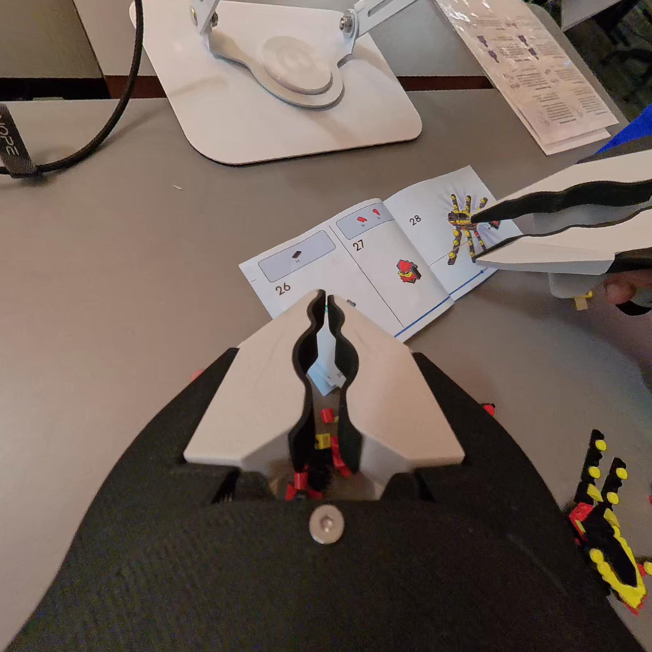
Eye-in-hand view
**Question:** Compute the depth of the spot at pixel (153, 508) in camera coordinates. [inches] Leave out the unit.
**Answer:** 2.2

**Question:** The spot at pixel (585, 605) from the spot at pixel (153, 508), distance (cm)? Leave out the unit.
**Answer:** 7.4

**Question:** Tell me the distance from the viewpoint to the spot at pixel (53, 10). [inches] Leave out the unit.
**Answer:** 8.3

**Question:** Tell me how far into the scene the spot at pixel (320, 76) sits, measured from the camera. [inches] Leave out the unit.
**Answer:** 10.1

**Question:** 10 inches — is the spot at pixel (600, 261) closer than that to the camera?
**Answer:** yep

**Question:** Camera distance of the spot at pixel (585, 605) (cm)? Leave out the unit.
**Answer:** 4.4

